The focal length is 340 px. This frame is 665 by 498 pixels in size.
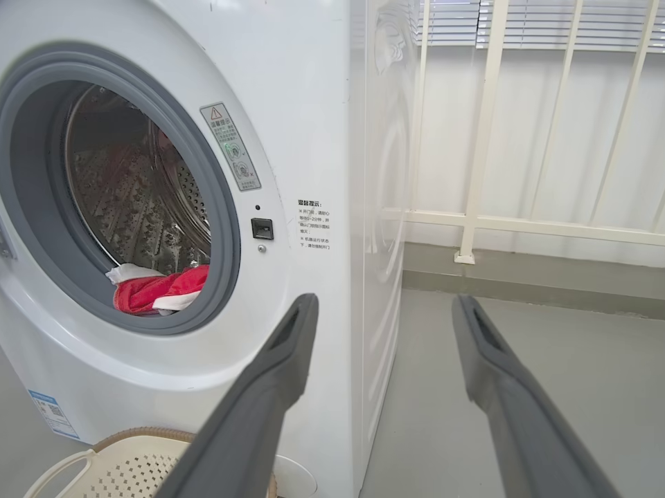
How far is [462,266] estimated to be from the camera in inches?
44.63

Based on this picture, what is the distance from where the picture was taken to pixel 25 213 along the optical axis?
18.35 inches

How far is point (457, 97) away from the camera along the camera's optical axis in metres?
1.03

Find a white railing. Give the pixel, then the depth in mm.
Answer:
(555, 228), 1026 mm

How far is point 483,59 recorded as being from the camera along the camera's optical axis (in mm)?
972

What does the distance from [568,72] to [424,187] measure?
1.785 ft

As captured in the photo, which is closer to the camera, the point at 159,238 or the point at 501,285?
the point at 159,238

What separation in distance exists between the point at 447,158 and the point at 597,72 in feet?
1.68

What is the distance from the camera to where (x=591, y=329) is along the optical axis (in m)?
0.91

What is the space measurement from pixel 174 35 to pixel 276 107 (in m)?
0.12

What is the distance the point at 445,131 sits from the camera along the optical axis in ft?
3.55

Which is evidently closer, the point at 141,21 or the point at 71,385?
the point at 141,21

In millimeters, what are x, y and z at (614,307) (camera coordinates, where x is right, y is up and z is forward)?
(916, -192, 984)

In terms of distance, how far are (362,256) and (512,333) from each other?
756mm

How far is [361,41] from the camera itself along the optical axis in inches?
10.70

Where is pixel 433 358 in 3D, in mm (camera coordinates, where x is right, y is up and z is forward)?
(254, -278, 827)

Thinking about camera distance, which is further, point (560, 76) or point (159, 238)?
point (560, 76)

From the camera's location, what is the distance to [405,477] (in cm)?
56.3
